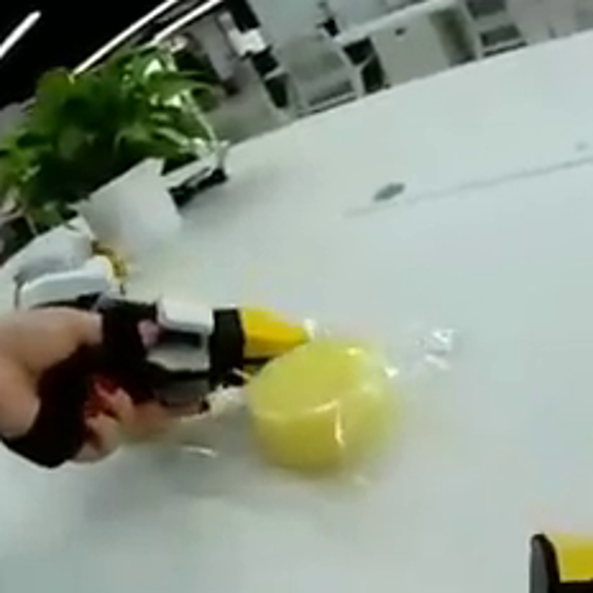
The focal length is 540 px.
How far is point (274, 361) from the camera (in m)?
0.319
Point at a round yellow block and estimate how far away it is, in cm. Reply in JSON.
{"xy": [323, 405], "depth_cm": 26.3}
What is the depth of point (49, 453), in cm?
27.5
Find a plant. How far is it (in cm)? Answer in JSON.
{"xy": [118, 113], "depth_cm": 75.6}
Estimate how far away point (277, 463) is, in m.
0.298
